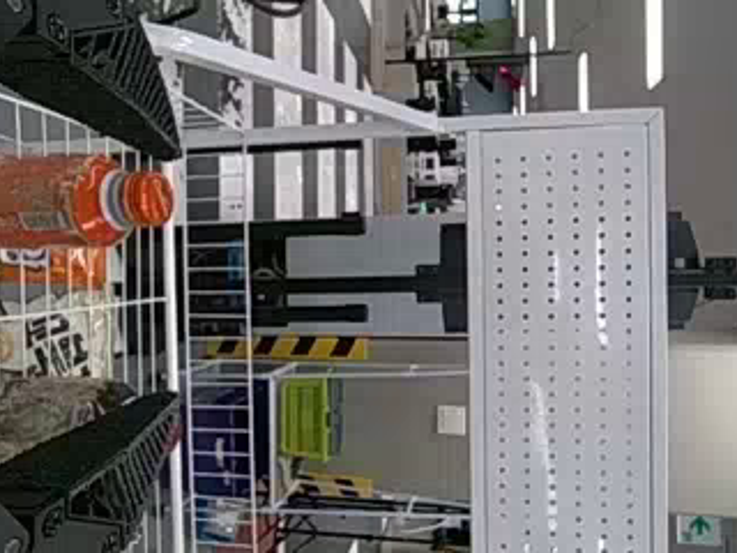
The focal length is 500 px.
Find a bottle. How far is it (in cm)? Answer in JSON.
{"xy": [51, 201], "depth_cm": 31.2}
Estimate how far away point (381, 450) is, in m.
2.224
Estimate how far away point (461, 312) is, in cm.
147.8
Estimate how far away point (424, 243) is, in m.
2.222
